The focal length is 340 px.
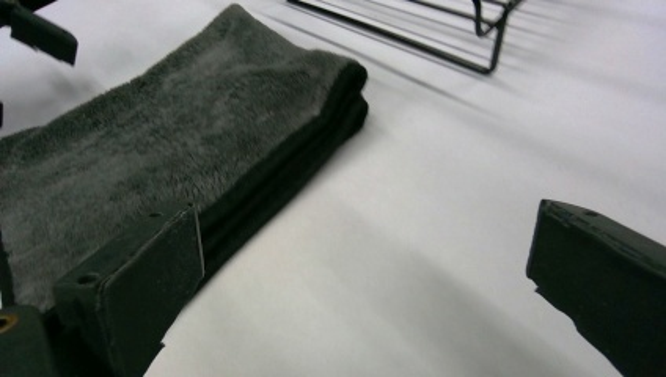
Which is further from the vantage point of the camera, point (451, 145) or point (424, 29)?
point (424, 29)

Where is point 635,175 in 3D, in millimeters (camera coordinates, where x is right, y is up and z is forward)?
(134, 6, 150)

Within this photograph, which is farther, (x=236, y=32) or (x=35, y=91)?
(x=35, y=91)

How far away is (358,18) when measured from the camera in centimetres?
26.4

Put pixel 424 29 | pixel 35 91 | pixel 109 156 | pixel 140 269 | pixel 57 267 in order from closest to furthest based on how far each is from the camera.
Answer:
pixel 140 269
pixel 57 267
pixel 109 156
pixel 424 29
pixel 35 91

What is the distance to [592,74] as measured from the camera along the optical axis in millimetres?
186

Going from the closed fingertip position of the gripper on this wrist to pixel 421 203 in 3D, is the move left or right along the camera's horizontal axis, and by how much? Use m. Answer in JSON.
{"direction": "right", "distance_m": 0.034}

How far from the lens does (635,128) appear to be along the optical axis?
162 millimetres

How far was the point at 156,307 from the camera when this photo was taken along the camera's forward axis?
7.1 centimetres

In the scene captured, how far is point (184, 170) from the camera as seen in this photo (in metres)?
0.176

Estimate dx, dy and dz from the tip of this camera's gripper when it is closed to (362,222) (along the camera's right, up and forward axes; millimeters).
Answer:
(5, -10, 51)

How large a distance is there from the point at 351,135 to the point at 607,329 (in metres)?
0.145

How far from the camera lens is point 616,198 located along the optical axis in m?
0.145

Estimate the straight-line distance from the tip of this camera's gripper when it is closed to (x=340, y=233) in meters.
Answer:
0.052

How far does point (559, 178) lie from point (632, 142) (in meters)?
0.040

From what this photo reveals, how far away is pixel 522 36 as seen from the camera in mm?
215

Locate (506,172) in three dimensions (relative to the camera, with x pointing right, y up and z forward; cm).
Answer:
(8.3, 0.8, 16.3)

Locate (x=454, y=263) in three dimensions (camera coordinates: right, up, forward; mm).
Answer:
(52, -32, 144)

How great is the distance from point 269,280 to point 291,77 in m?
0.111

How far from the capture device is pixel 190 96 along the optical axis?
0.686ft

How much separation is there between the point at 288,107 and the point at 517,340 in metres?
0.149

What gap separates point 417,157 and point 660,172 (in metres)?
0.104

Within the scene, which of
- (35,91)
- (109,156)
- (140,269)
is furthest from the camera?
(35,91)

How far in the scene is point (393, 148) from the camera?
7.26 inches

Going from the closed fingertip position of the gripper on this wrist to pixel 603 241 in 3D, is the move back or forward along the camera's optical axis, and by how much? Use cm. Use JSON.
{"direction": "back", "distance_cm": 4.4}

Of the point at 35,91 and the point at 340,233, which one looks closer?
the point at 340,233

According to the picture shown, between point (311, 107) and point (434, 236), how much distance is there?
0.295 feet
